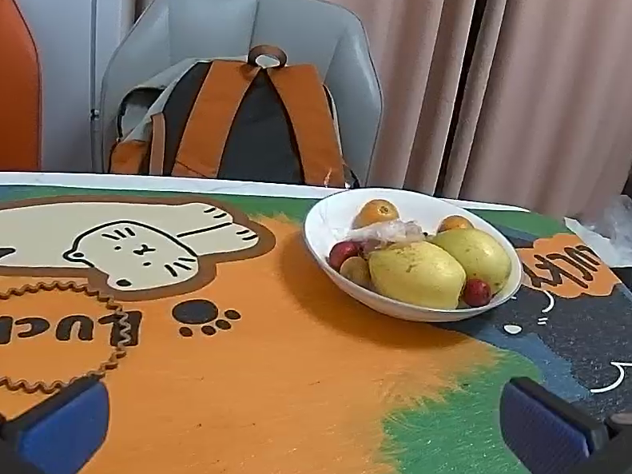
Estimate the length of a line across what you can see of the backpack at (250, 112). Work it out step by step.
Physical span ≈ 34.2 cm
Edge pixels: (122, 104), (335, 118)
Span in the image = sqrt((335 - 122)^2 + (118 - 104)^2) = 213 px
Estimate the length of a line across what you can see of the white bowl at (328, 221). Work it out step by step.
Physical span ≈ 20.0 cm
Edge pixels: (304, 229), (520, 283)
Span in the image = sqrt((520 - 304)^2 + (283 - 229)^2) = 223 px
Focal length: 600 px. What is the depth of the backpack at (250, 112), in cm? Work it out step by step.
Distance = focal length * physical span / span in the image = 600 * 34.2 / 213 = 96.3 cm
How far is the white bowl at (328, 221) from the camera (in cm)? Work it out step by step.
Distance = focal length * physical span / span in the image = 600 * 20.0 / 223 = 53.8 cm
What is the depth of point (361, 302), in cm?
47.9
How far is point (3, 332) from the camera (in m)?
0.409
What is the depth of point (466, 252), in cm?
49.4
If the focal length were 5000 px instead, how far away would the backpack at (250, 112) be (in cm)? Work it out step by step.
Distance = focal length * physical span / span in the image = 5000 * 34.2 / 213 = 802.8 cm
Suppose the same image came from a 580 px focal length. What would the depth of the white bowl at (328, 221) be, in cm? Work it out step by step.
Distance = focal length * physical span / span in the image = 580 * 20.0 / 223 = 52.0 cm
